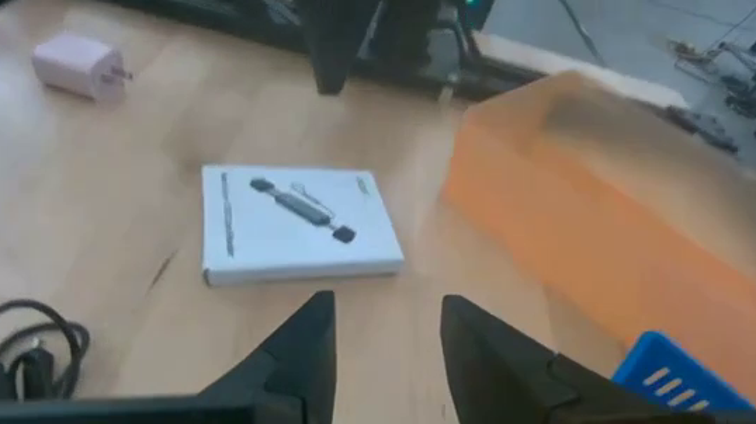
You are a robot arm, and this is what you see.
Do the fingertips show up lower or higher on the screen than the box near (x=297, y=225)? lower
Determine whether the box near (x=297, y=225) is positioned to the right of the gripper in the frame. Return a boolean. false
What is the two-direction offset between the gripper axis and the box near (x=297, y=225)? left by 4.5 cm and down by 2.6 cm
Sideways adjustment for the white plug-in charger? left by 20.2 cm
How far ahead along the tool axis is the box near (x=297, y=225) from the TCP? about 16.7 cm
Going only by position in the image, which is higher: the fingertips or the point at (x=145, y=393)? the fingertips
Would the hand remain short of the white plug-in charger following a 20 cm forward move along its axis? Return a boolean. true
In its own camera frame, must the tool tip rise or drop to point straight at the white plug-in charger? up
